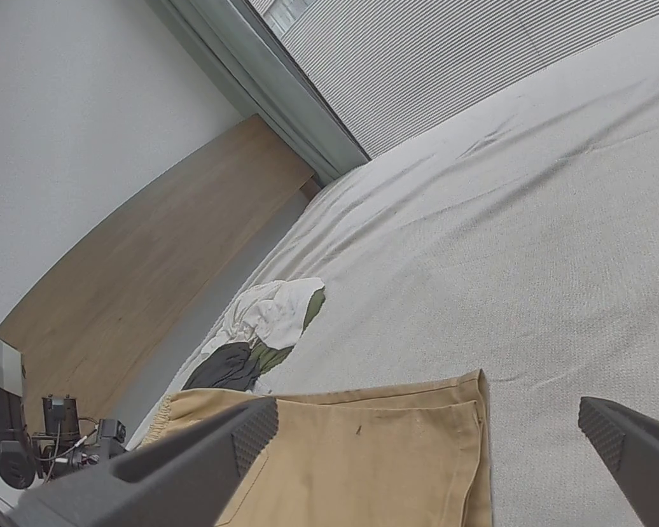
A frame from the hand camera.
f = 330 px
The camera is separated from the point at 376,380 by 13.5 in.
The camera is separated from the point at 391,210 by 26.4 in.
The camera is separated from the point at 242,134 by 54.9 in.
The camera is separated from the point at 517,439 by 7.2 in.
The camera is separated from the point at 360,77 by 48.8 in.
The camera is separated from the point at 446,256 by 16.0 in.
